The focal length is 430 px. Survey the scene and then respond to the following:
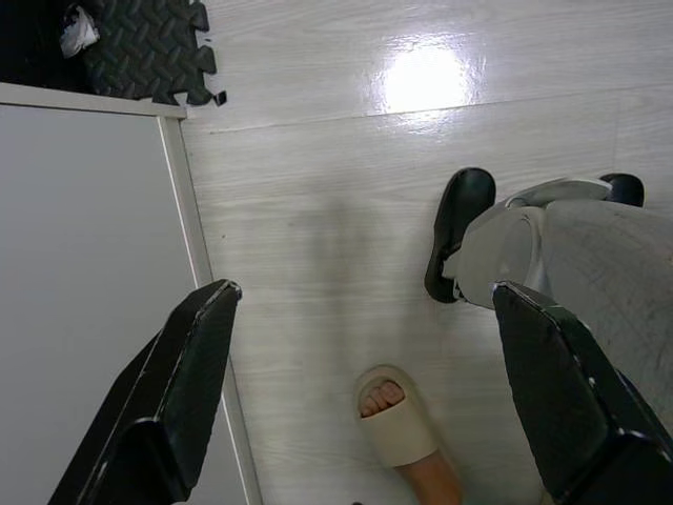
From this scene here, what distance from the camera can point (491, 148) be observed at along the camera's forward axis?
586 mm

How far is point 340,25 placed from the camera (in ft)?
1.89

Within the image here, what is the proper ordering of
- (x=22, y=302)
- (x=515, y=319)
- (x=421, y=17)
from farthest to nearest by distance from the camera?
(x=421, y=17), (x=22, y=302), (x=515, y=319)

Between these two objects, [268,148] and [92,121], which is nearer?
[92,121]

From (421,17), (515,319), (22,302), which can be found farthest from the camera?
(421,17)

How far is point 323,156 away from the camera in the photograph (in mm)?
610

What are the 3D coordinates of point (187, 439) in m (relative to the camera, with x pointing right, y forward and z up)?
(-0.027, 0.076, -0.033)

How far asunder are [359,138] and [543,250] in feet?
1.34

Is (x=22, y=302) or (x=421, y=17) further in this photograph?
(x=421, y=17)

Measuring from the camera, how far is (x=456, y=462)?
71.1 centimetres

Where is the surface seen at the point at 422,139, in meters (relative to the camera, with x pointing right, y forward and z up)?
(0.113, 0.595, 0.155)

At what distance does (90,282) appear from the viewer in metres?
0.41

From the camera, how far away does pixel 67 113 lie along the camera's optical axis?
0.41 m

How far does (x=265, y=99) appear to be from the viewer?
60.3 cm

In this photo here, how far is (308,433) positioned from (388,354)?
200 mm

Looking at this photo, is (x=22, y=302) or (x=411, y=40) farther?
(x=411, y=40)

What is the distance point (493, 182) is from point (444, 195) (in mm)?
67

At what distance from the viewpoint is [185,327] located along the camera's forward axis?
82 millimetres

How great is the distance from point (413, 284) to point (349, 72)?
317 millimetres

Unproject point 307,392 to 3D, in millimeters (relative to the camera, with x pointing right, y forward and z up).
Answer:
(-54, 701, -233)

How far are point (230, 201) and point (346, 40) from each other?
0.28 m

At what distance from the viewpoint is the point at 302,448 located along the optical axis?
0.73m

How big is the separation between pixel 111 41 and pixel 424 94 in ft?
1.45
